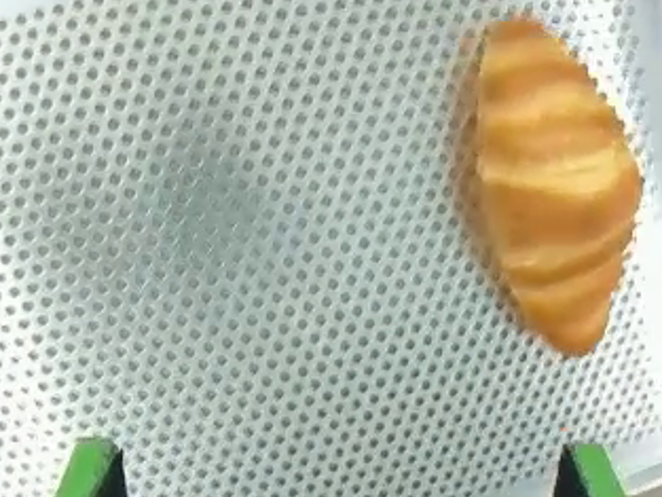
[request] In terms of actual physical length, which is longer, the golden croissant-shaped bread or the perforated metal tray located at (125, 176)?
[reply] The perforated metal tray
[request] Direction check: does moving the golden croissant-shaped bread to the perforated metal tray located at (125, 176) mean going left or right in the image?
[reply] Left
